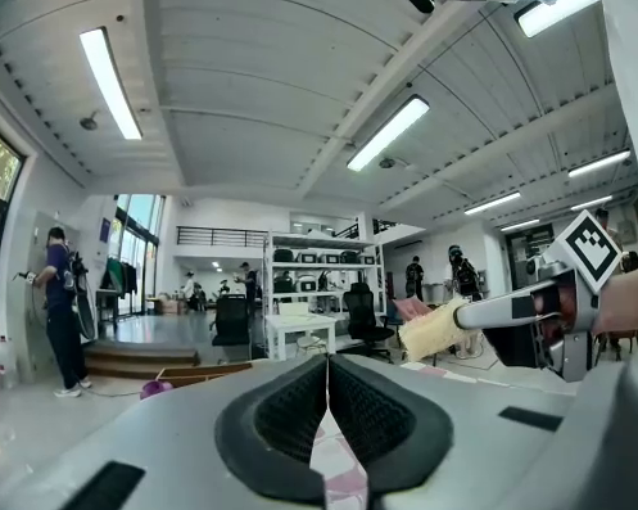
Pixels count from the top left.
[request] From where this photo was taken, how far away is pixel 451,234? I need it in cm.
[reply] 512.5 centimetres.
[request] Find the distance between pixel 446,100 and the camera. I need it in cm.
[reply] 151.2 centimetres.
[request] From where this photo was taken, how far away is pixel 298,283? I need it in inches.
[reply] 110.2 inches.
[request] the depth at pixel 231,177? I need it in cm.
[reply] 292.2 centimetres.
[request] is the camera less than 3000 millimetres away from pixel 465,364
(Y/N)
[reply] Y.
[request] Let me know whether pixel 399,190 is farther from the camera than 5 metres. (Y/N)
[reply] N.
